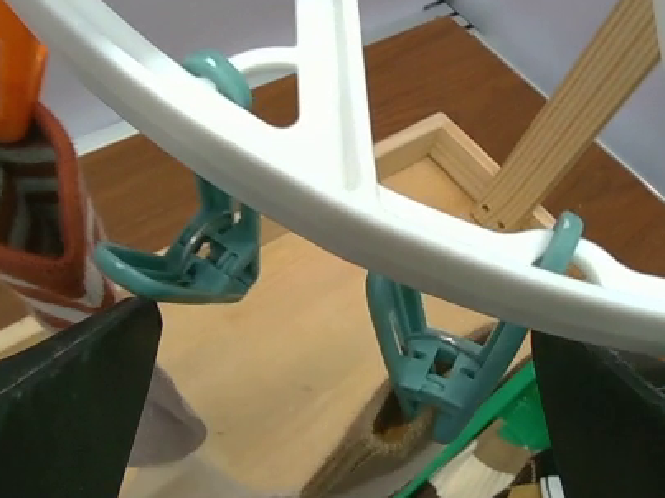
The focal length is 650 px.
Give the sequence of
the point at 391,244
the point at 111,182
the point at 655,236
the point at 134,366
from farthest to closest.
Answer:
the point at 655,236 → the point at 111,182 → the point at 134,366 → the point at 391,244

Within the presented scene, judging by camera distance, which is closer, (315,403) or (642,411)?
(642,411)

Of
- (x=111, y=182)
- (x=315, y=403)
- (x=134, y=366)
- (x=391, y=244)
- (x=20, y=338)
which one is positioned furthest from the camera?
(x=111, y=182)

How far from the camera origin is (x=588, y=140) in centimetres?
49.4

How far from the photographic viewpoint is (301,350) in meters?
0.531

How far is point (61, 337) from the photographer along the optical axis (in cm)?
12.1

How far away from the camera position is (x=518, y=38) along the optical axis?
0.837 metres

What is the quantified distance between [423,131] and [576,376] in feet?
1.766

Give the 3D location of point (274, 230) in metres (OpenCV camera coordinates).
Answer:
(-0.051, -0.018, 0.580)

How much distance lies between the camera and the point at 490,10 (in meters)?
0.855

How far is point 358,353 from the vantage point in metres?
0.539

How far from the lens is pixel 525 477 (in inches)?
19.15

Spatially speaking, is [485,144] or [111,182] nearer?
[111,182]

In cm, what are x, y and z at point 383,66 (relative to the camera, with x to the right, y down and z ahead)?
(6.1, -21.8, 75.5)

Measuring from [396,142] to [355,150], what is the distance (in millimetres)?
541

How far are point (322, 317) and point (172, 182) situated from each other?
0.192 metres

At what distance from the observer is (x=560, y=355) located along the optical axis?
0.126 m

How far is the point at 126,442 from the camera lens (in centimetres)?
13.5

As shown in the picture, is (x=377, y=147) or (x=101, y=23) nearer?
(x=101, y=23)

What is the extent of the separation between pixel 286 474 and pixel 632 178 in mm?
522

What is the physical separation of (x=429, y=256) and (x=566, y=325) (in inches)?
0.86

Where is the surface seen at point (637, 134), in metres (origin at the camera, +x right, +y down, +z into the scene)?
(0.376, -0.141, 0.759)

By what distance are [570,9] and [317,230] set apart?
0.791 meters
